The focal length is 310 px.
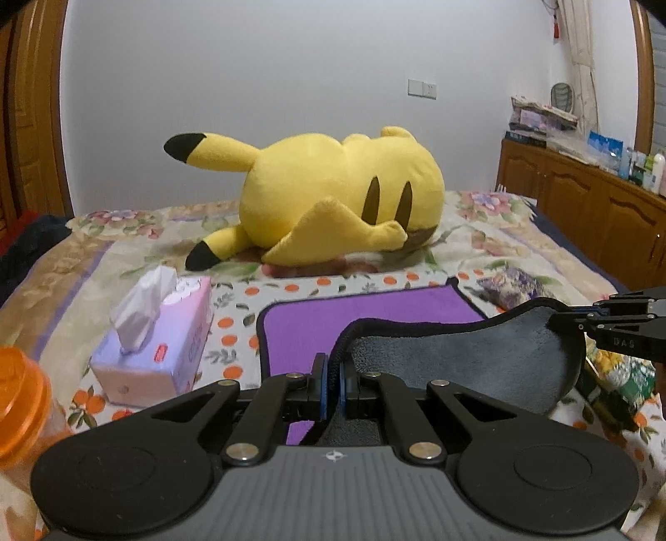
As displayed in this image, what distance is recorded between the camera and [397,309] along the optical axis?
402 millimetres

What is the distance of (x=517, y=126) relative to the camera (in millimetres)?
1451

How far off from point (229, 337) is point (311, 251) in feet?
0.627

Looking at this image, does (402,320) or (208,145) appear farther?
(208,145)

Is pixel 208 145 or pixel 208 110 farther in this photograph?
pixel 208 110

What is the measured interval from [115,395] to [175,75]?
1532mm

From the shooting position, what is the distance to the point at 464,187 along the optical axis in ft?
5.640

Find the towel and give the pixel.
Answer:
[366, 312]

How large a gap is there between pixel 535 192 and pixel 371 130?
96.7 cm

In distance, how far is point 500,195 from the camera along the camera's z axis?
937 millimetres

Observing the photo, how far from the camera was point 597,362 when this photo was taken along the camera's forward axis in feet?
0.842

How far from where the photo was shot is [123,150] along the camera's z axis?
3.962 ft

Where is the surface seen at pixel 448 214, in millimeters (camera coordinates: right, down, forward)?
(312, -205, 804)

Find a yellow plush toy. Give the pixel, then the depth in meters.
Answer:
(333, 207), 0.419 meters

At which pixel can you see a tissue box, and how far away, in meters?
(158, 337), 0.246 meters

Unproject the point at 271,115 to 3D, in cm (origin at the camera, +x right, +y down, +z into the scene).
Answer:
(-31.4, -84.2, 132.1)

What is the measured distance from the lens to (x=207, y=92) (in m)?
1.181

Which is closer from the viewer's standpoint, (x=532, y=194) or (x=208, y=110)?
(x=208, y=110)

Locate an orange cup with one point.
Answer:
(21,403)

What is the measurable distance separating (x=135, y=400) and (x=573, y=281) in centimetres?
79.5

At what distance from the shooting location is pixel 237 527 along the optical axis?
0.121ft
